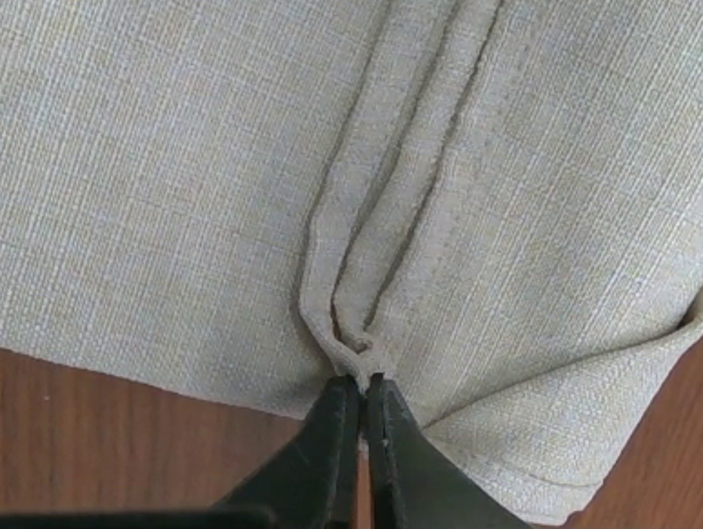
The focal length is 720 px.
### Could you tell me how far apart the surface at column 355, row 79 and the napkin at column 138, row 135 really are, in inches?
1.7in

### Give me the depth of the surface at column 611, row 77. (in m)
0.137m

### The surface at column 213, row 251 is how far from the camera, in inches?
5.7in

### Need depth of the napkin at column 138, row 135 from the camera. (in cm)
13.6cm

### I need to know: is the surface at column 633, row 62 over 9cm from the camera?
yes

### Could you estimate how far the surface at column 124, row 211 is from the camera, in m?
0.139m

